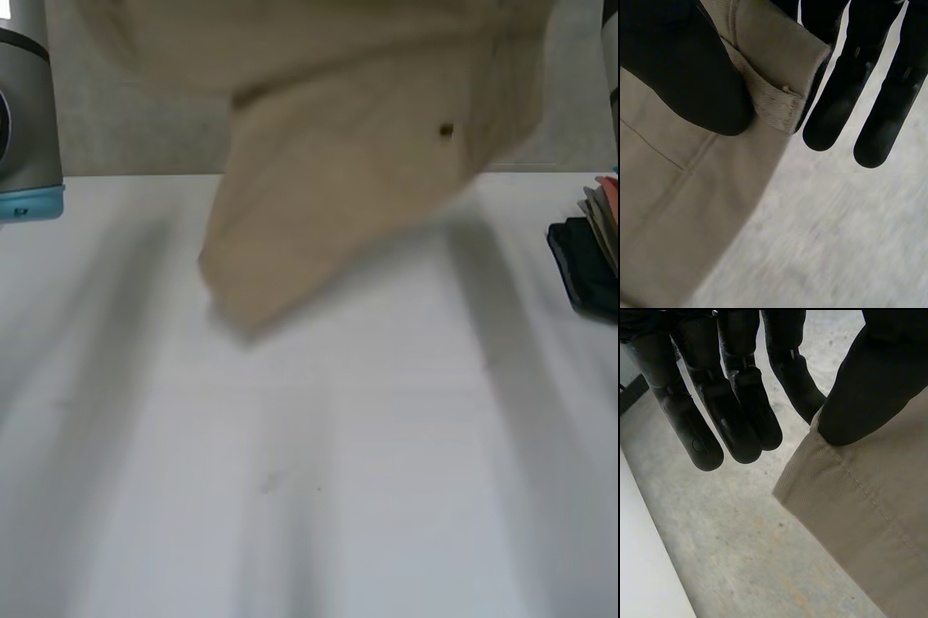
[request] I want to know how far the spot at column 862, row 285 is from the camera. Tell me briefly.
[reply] Roughly 52.5 cm.
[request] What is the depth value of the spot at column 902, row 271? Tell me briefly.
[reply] Roughly 55.2 cm from the viewpoint.
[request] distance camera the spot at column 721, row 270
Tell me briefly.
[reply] 50.0 cm or so.
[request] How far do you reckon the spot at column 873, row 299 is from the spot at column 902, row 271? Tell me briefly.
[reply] Best guess: 8.8 cm.
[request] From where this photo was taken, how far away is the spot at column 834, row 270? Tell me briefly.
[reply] Roughly 53.1 cm from the viewpoint.
